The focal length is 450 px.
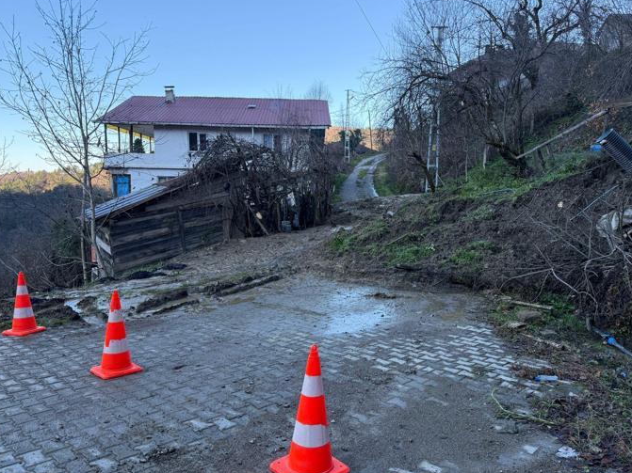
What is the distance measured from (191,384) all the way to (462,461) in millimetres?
2414

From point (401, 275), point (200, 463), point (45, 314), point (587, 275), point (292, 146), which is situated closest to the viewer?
point (200, 463)

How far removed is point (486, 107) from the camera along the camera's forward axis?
1267 centimetres

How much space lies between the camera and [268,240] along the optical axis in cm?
1415

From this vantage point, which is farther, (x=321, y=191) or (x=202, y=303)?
(x=321, y=191)

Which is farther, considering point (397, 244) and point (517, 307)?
point (397, 244)

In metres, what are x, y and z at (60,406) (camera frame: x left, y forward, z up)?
(2.07, 3.69, -1.38)

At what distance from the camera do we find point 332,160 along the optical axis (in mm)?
16623

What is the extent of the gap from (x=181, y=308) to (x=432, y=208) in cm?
656

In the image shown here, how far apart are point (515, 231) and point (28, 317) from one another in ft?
25.4

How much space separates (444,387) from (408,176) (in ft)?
78.1

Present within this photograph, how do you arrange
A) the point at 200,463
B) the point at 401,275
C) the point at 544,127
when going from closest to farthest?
the point at 200,463, the point at 401,275, the point at 544,127

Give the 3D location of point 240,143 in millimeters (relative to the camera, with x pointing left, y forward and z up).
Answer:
(2414, 14659, 2992)

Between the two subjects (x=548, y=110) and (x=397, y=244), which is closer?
(x=397, y=244)

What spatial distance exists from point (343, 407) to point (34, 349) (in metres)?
3.79

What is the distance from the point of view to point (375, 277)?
28.8 ft

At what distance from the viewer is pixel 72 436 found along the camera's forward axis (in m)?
3.20

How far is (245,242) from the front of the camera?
1425 cm

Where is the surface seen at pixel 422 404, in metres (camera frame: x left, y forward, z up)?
(-0.86, 3.65, -1.37)

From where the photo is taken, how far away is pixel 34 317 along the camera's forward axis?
20.6 ft

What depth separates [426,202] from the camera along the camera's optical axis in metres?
12.5

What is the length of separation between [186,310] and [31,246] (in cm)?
1708

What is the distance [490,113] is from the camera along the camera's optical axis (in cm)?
1256
